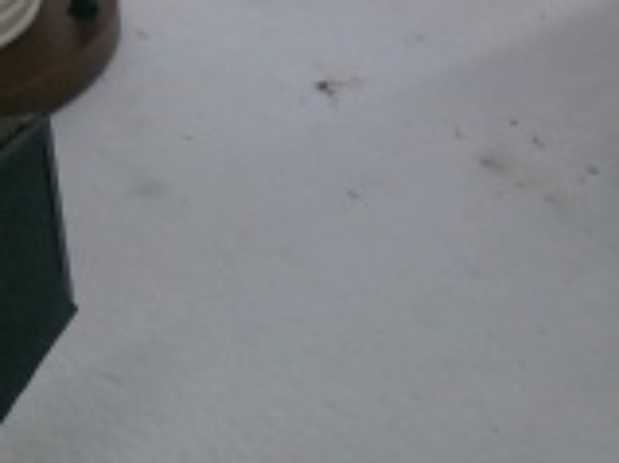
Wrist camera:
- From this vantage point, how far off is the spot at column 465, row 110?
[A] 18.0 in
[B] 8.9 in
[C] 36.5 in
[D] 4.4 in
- B
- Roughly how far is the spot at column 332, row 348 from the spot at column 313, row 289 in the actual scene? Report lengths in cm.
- 1.5 cm
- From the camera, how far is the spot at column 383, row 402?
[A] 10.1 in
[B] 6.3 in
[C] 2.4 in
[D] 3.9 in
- B
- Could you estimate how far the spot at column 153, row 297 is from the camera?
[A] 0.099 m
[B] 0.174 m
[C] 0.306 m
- B
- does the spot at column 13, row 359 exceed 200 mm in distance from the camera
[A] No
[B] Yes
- A
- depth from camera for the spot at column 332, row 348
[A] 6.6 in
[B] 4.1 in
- A
